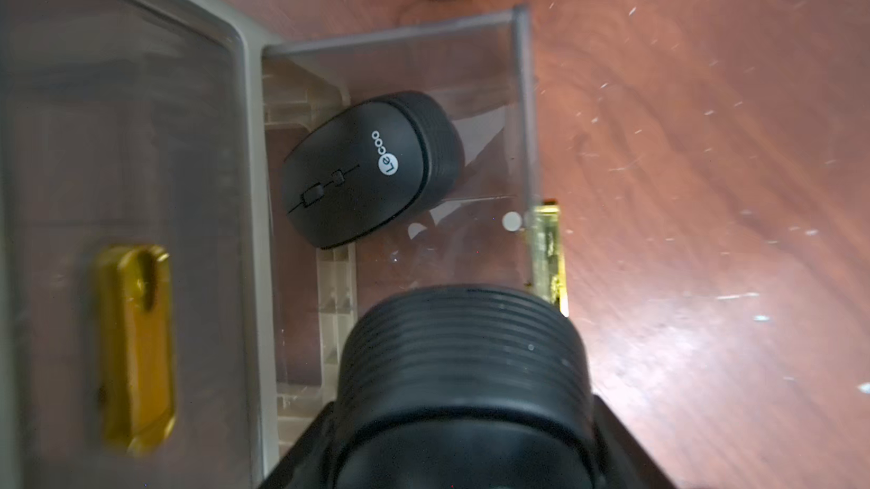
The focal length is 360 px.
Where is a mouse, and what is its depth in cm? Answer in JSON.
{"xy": [378, 163], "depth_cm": 17.3}
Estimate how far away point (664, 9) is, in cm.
19.2
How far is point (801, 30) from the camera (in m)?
0.181
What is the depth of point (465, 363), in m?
0.071
